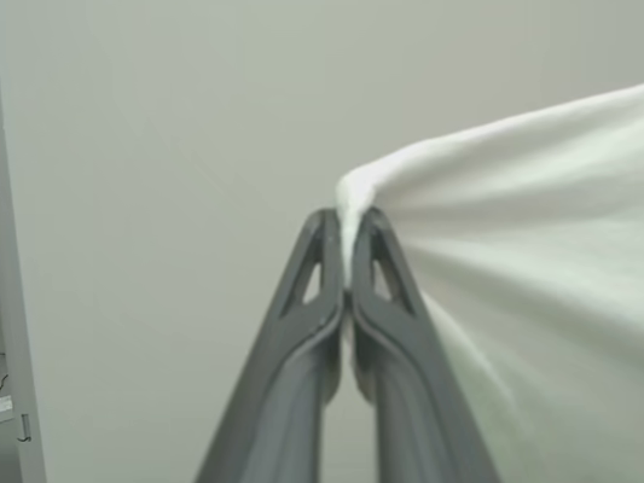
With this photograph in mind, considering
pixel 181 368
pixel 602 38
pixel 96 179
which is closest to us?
pixel 602 38

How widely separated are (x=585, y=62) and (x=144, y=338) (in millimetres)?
497

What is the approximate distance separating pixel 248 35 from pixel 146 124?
0.381 feet

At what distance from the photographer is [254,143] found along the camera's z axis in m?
0.506

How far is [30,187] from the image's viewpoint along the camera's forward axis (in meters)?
0.525

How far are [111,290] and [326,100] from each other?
289mm

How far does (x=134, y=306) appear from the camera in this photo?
0.598 metres

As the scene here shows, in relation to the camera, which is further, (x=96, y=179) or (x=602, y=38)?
(x=96, y=179)

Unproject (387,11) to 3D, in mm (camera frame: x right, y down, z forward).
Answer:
(53, -187, 462)

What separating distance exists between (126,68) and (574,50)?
0.374m

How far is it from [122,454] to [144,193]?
32.4cm

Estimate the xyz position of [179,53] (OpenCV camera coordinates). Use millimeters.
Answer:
(-118, -156, 475)

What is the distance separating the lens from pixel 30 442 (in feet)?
2.204

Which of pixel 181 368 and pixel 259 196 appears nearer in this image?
pixel 259 196

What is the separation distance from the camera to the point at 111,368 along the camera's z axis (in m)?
0.639

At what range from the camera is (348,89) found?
0.485 m

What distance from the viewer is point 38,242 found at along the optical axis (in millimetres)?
566

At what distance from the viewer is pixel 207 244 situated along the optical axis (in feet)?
1.866

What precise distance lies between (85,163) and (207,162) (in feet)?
0.352

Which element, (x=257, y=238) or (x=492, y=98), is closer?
(x=492, y=98)

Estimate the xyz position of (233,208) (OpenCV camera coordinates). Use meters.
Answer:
(-0.081, -0.031, 0.542)

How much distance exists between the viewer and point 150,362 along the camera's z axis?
63.3cm

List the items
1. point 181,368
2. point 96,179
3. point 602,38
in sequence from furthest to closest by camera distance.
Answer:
point 181,368, point 96,179, point 602,38
